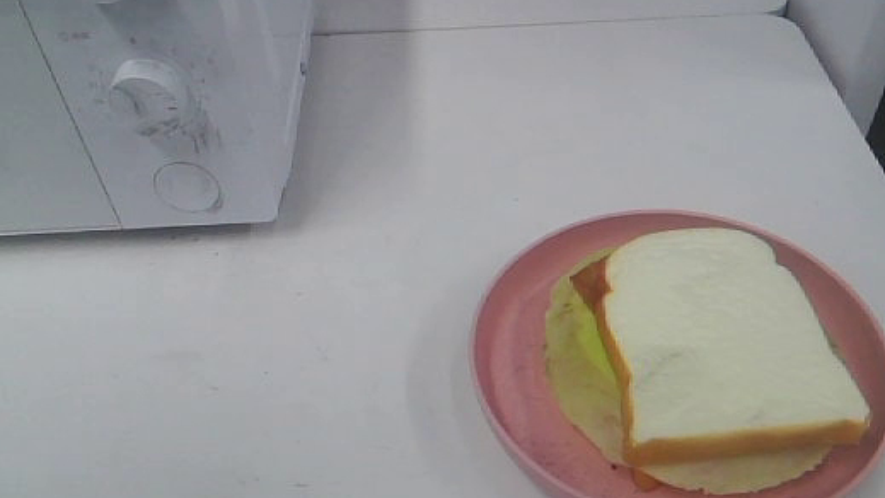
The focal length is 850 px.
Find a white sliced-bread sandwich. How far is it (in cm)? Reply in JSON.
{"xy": [727, 367], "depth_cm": 39.9}
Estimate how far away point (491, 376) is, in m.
0.45
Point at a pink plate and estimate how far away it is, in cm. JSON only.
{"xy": [561, 461], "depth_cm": 41.8}
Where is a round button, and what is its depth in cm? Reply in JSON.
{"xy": [186, 185], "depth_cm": 49.2}
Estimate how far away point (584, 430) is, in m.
0.42
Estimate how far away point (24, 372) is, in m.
0.47
